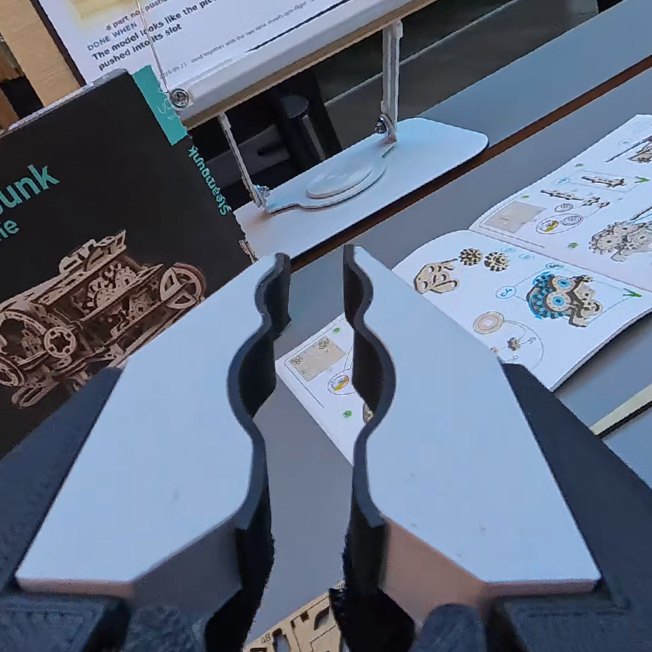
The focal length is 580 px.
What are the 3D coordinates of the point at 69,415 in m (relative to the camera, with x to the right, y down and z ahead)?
(-0.038, 0.013, 0.086)

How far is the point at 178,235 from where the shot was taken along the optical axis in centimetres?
30.8

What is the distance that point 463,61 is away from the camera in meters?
3.464

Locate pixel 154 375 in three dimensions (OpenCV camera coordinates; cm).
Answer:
(-2.8, 0.8, 9.4)

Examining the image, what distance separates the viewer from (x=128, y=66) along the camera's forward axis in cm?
35.3

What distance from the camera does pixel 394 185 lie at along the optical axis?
0.461 meters

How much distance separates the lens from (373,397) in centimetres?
10.5

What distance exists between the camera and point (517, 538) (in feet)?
0.228

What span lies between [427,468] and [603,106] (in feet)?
1.442

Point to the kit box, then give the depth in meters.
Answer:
[21,289], 0.288 meters

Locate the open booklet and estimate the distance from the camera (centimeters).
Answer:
(651, 237), 28.5 centimeters

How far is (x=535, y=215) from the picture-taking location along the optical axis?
1.129 feet

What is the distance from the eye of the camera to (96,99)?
26.7 centimetres

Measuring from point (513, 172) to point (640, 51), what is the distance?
201 millimetres
